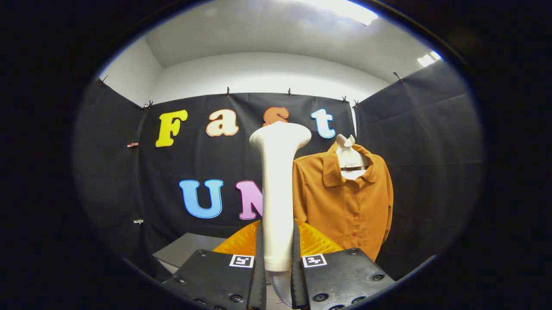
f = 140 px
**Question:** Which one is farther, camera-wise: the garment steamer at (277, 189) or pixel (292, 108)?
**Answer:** pixel (292, 108)

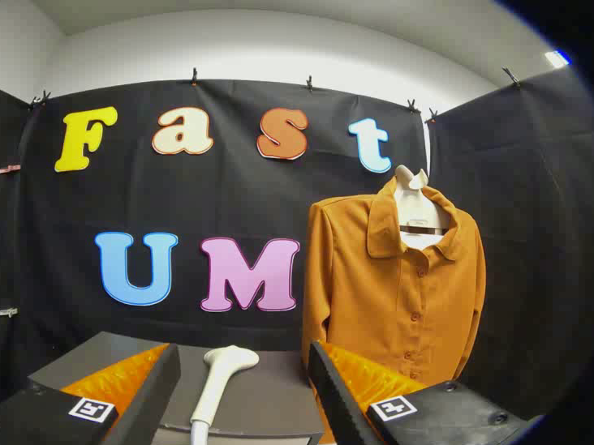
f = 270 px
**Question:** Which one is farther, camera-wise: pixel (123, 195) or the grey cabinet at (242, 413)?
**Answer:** pixel (123, 195)

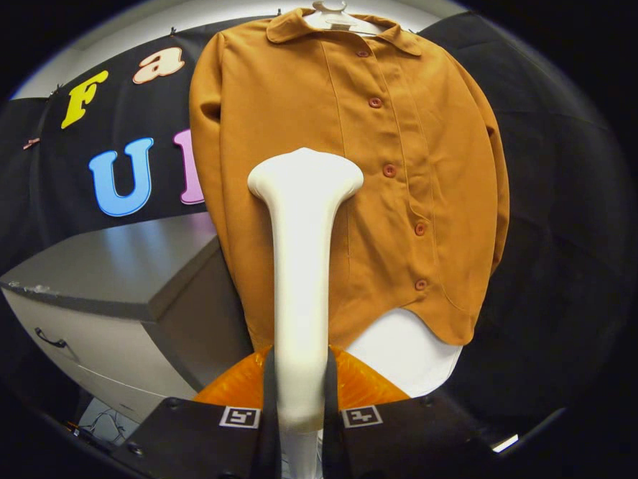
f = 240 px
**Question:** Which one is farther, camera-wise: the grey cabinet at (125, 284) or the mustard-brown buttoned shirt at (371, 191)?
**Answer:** mustard-brown buttoned shirt

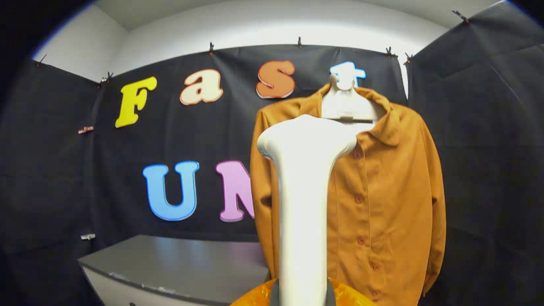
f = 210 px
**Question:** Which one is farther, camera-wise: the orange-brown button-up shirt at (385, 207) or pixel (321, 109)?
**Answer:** pixel (321, 109)

